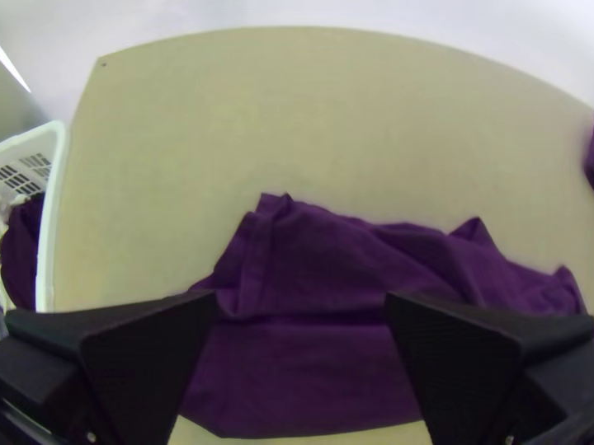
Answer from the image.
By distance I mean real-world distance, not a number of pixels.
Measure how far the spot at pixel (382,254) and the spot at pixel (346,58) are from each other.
26.3 centimeters

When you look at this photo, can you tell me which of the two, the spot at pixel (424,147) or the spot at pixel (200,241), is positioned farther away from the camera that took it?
the spot at pixel (424,147)

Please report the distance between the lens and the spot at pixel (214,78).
31.0 centimeters

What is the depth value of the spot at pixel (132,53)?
32.4 centimeters

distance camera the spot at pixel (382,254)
24.1 centimeters

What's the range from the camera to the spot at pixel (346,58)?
33.0 centimeters

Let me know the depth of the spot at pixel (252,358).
22.4 centimeters

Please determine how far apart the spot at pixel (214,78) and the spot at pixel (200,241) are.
20.3 centimeters

